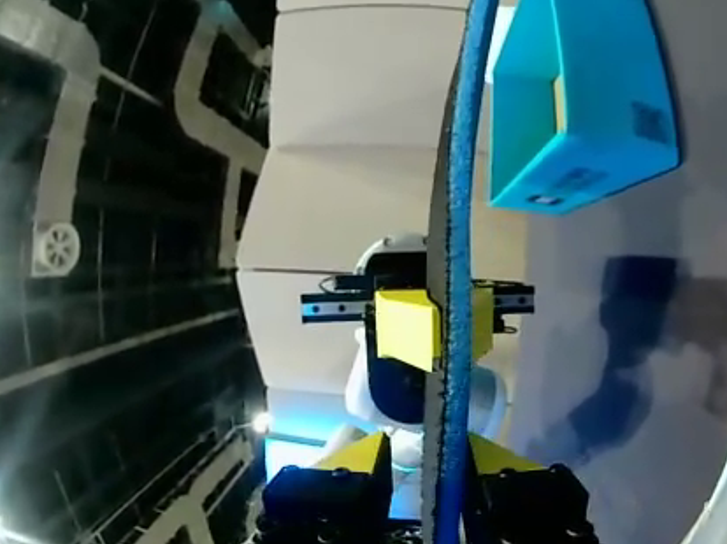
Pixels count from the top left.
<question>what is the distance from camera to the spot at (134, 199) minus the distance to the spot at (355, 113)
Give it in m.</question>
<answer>1.80 meters</answer>
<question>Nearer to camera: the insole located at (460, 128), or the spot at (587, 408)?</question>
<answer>The insole located at (460, 128)</answer>
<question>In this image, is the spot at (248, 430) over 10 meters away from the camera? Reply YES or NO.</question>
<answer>NO</answer>
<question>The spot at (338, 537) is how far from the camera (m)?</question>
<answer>0.06 meters</answer>
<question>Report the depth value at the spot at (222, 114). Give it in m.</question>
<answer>4.68 meters</answer>
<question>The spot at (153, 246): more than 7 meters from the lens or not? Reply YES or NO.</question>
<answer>NO</answer>
